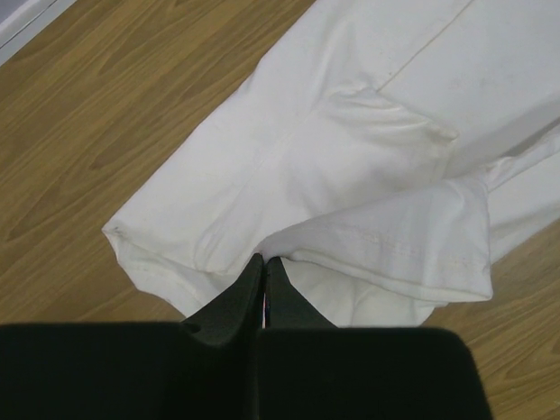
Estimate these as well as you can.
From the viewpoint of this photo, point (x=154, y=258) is 33.7 centimeters away.
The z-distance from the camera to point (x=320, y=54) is 31.0 centimeters.
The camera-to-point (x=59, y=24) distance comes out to 34.5 centimeters.
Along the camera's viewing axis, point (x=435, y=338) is 3.2 centimeters out.
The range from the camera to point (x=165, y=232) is 33.3 centimeters.
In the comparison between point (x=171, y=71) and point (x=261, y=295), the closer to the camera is point (x=261, y=295).
